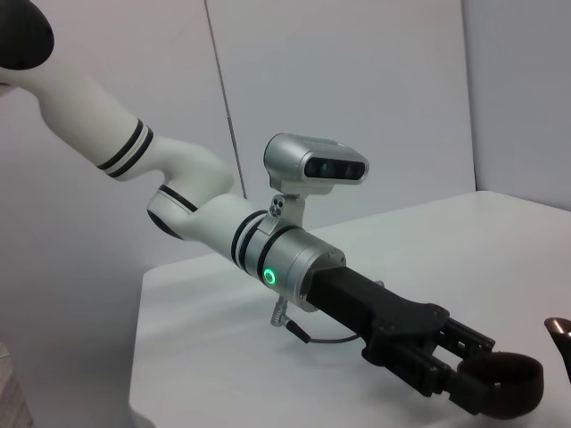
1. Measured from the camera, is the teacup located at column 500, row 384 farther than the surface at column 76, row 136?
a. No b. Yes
a
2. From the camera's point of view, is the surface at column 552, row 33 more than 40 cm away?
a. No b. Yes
b
